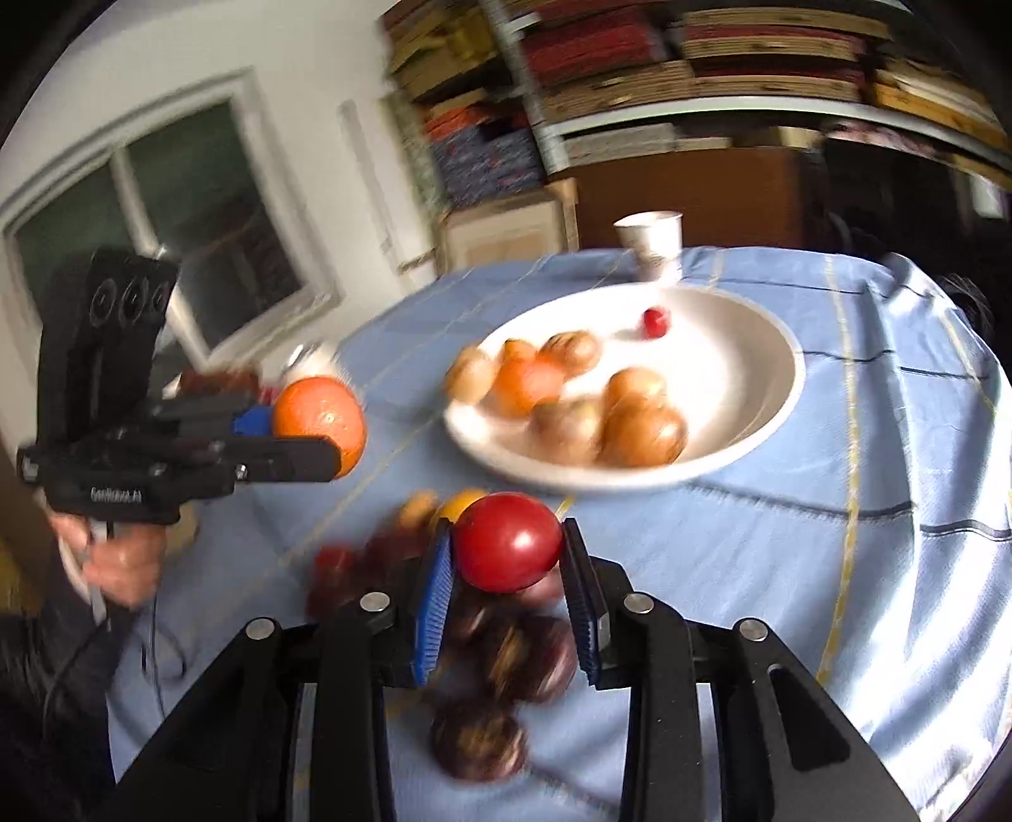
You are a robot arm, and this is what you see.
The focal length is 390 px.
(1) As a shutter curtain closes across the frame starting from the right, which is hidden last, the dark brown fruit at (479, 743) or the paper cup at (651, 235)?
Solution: the dark brown fruit
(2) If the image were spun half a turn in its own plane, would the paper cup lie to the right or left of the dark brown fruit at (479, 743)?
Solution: left
